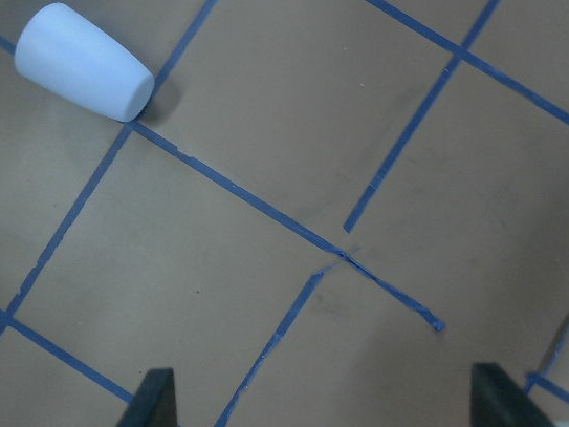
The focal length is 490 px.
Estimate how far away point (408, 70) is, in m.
0.494
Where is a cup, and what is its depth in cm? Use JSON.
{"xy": [64, 52], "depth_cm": 43.2}
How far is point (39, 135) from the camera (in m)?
0.504
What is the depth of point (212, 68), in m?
0.500
